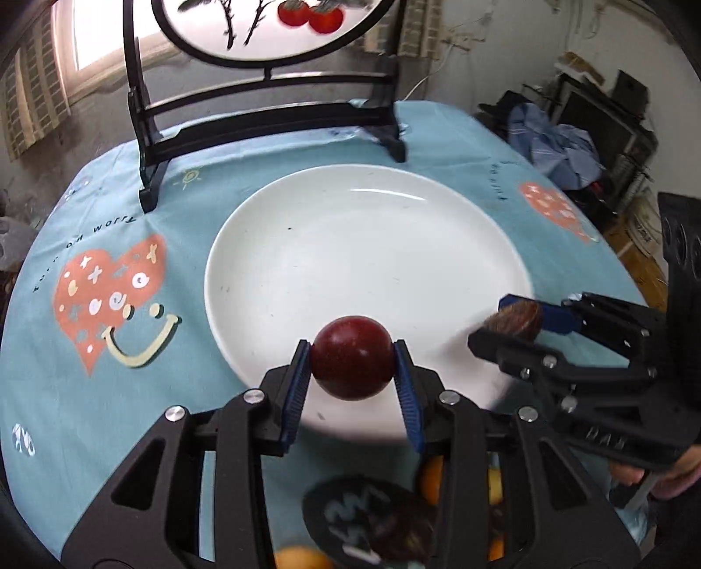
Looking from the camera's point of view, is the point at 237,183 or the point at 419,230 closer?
the point at 419,230

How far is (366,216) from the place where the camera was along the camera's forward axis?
0.257m

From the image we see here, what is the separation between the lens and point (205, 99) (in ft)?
0.784

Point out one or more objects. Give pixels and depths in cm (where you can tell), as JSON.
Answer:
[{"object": "brown fruit", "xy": [515, 321], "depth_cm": 12.7}, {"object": "white plate", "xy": [351, 244], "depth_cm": 23.3}, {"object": "round painted panel", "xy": [267, 33]}, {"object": "round dark red fruit", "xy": [352, 356], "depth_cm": 10.3}, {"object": "blue tablecloth", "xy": [88, 394]}]

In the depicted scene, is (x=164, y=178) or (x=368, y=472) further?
(x=164, y=178)

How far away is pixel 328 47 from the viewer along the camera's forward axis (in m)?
0.233

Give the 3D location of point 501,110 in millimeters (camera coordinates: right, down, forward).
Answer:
(634, -702, 837)

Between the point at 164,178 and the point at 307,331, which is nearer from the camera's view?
the point at 307,331

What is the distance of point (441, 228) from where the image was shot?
0.840ft

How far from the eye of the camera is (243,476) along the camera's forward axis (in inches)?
1.77

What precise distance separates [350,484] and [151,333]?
177 millimetres

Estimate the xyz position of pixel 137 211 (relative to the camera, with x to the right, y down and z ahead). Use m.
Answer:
(-0.254, -0.079, 0.240)

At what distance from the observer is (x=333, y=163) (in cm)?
32.1

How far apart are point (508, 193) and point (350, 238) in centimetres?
24.2

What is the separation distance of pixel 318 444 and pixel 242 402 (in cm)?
9.0

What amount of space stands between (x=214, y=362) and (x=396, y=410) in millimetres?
123

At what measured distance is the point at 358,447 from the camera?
0.139 meters

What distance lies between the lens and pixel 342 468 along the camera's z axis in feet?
0.426
